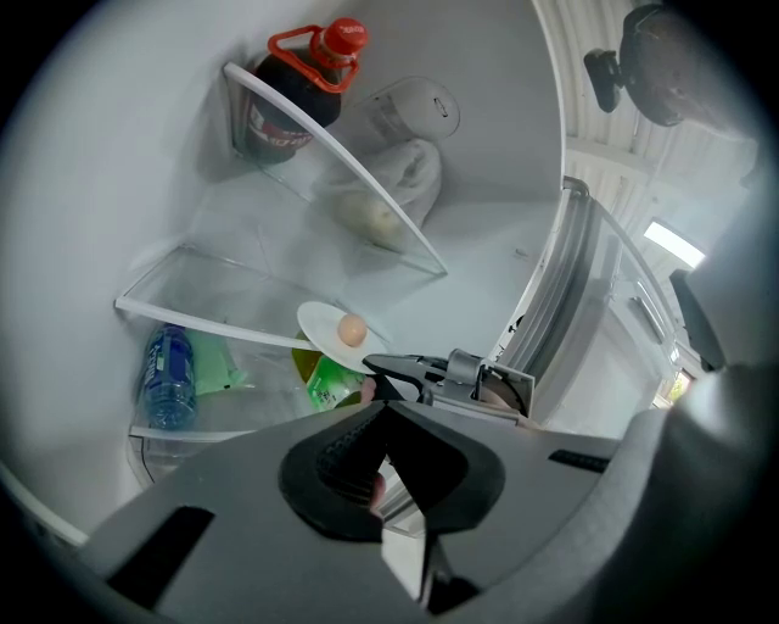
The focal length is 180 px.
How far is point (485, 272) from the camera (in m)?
0.305
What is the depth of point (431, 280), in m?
0.365
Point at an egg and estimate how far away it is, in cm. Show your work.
Position in the image: (353, 330)
Opposite edges: (342, 319), (363, 340)
Apparent size = √((363 - 342)² + (340 - 319)²) = 30 px
Physical size ≈ 4.3 cm
Depth = focal length × physical size / apparent size = 180 × 4.3 / 30 = 25.8 cm
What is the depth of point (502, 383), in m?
0.167
